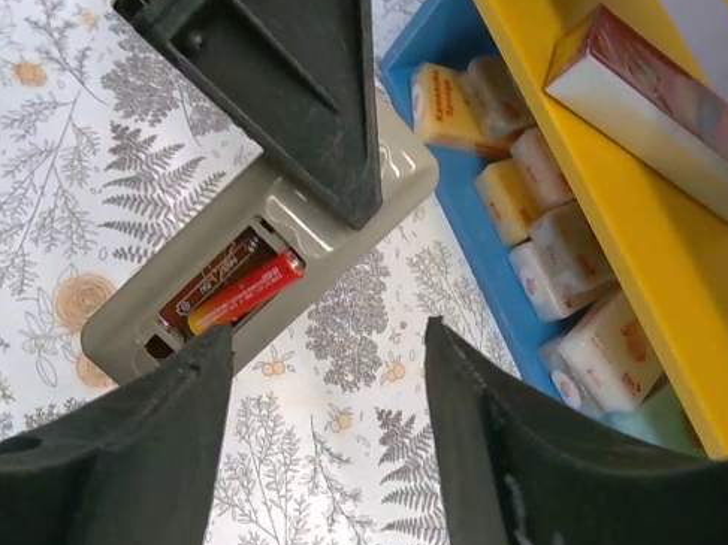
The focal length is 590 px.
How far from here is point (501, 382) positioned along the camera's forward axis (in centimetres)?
10.3

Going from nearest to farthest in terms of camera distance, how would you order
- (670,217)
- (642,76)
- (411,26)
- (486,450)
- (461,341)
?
(486,450)
(461,341)
(642,76)
(670,217)
(411,26)

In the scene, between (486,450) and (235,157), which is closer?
(486,450)

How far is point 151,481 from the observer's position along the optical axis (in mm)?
84

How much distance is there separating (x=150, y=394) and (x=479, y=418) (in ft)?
0.175

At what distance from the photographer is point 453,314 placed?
49.2cm

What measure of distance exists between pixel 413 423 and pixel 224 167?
24.1 centimetres

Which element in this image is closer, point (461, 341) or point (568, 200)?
point (461, 341)

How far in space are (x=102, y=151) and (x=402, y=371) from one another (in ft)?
0.900

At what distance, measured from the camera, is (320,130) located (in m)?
0.173

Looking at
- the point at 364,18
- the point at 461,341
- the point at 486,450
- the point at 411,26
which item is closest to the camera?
the point at 486,450

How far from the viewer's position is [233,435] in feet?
1.268

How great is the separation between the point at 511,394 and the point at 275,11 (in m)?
0.124

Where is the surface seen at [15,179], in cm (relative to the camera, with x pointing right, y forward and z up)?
(-23.1, 37.5, 6.2)

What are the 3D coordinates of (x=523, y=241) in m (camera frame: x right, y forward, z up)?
(0.137, 0.512, 0.027)

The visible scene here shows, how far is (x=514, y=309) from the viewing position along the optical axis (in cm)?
50.7

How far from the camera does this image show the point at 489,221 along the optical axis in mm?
525

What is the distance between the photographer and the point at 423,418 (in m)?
0.451

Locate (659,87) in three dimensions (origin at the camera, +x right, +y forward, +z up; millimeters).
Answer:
(196, 394, 123)

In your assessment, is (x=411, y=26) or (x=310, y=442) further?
(x=411, y=26)

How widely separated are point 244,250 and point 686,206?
0.370 meters

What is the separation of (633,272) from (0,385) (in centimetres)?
39.8

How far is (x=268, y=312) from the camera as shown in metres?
0.194
